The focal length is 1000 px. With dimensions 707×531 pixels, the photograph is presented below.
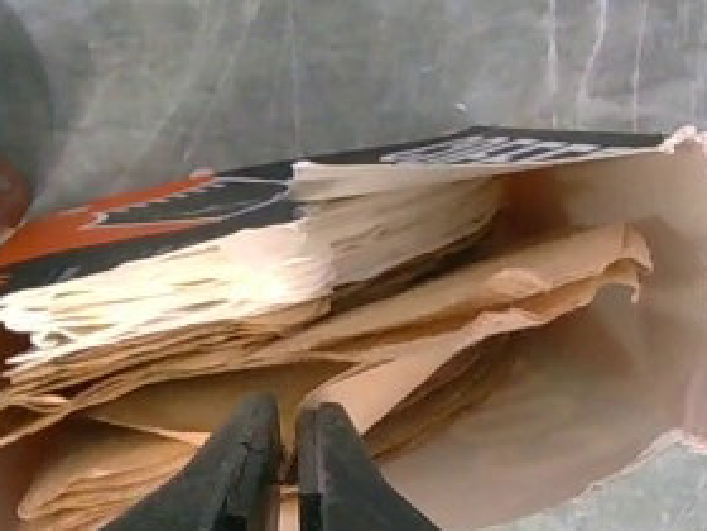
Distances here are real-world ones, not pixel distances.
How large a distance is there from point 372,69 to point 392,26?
1.3 centimetres

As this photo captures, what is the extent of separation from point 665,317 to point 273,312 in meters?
0.073

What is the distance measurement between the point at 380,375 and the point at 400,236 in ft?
0.102

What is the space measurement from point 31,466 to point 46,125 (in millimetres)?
121

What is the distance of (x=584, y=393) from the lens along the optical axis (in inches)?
7.90

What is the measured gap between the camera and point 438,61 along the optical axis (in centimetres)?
28.1

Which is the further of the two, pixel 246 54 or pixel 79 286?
pixel 246 54

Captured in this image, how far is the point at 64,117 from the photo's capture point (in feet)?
0.887

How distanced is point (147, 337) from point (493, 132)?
128 millimetres

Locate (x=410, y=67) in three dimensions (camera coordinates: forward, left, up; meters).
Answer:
(0.281, -0.016, 0.055)

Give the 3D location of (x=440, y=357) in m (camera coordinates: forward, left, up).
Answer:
(0.184, -0.016, -0.017)

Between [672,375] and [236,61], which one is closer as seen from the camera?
[672,375]

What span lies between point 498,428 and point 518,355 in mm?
30

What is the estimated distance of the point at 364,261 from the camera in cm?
19.1

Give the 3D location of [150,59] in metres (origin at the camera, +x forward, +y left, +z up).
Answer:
(0.271, 0.055, 0.056)

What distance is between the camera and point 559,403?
20.3 centimetres

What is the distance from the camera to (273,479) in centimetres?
10.7

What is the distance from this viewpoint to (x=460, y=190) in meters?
0.210

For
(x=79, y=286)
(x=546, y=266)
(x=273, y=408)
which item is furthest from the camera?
(x=546, y=266)

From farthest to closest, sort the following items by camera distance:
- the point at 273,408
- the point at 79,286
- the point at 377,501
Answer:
the point at 79,286 → the point at 273,408 → the point at 377,501

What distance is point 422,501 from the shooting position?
17.9cm

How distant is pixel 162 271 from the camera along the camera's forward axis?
0.164 metres

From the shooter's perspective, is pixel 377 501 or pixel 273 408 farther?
pixel 273 408
